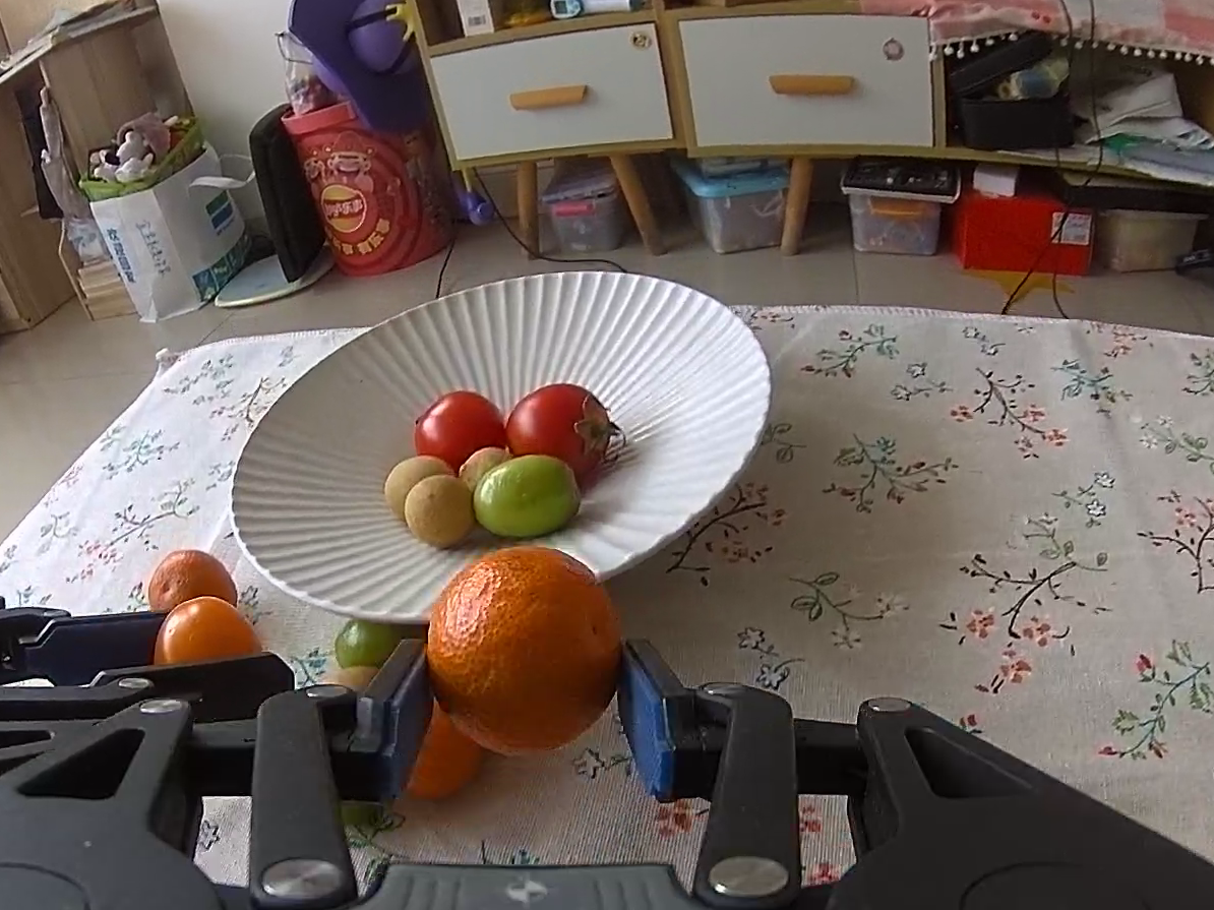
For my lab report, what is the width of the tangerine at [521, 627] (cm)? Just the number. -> 3
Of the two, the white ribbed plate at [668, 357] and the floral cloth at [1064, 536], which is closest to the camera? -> floral cloth
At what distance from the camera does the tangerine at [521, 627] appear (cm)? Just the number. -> 12
